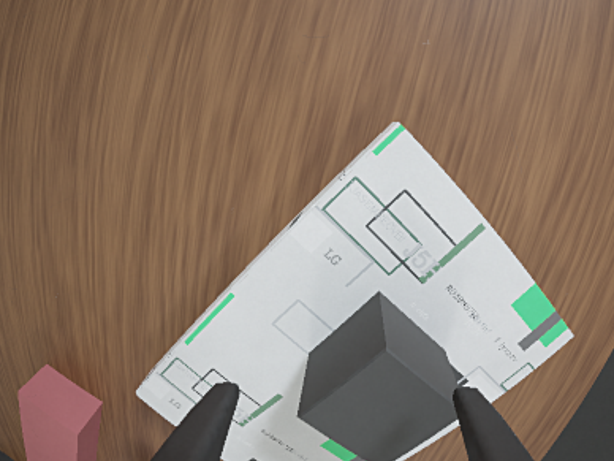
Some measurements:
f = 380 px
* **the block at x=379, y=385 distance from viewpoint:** 4.3 in
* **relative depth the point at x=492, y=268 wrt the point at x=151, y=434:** -3.2 in
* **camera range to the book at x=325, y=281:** 5.8 in
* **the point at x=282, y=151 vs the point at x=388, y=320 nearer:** the point at x=388, y=320
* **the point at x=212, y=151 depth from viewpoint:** 6.3 in
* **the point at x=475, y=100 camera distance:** 5.6 in
